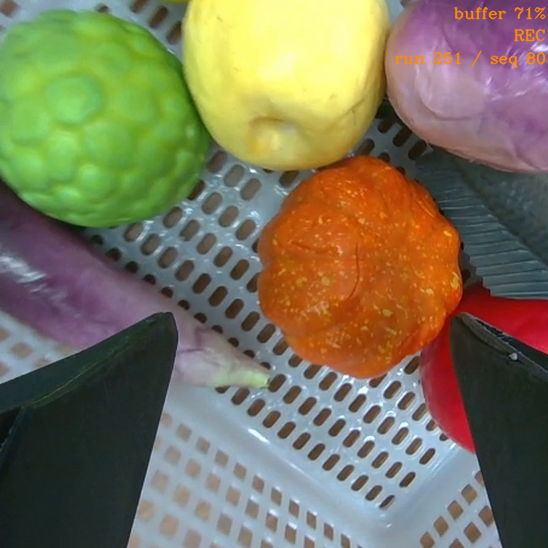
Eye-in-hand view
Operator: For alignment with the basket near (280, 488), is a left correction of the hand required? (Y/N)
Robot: Y
